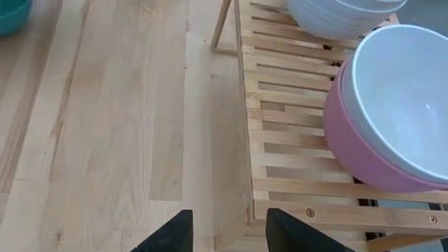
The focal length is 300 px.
To tow the pink bowl seen at (360,159) closer to the centre of the photo, which side of it should the rope be tied to, left or right? left
In which direction, right or left, would the white bowl seen at (419,87) travel across the frame if it were taken away from the middle? right
Swinging the camera to the left, is the pink bowl seen at (360,159) lost from view earlier or later than the middle of the current shot? earlier
